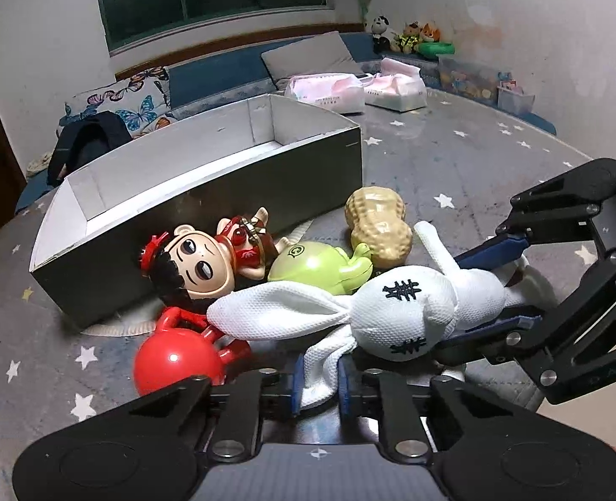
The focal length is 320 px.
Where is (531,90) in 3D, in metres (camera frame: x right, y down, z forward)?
(1.390, -1.067, 1.439)

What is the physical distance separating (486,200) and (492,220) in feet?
0.112

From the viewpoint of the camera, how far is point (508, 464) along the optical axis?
0.137 ft

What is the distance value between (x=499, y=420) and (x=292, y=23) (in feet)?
9.903

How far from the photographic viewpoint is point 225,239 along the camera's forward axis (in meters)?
0.198

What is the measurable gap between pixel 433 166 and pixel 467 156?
63 millimetres

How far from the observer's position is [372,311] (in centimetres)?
14.5

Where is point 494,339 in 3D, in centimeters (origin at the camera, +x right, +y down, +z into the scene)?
(8.8, 4.0, 12.5)

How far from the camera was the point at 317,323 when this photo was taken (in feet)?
0.484

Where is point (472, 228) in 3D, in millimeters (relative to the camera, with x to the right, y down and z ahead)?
(142, -22, 248)

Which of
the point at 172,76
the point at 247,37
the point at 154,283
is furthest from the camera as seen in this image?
the point at 247,37

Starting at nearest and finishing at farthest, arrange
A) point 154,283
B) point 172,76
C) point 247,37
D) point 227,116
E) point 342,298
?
point 342,298 < point 154,283 < point 227,116 < point 172,76 < point 247,37

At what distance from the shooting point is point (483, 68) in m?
1.468

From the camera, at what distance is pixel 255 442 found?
0.058m

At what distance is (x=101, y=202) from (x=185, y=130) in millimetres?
134

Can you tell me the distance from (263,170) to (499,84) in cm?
191.8

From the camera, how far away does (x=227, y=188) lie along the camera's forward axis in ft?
0.694

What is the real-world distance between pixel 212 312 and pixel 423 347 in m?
0.108

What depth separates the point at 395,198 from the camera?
224 millimetres

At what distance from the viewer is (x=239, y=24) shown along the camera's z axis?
204.3 cm

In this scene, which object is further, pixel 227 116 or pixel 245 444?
pixel 227 116

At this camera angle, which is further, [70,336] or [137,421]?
[70,336]

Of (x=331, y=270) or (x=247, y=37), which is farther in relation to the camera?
(x=247, y=37)
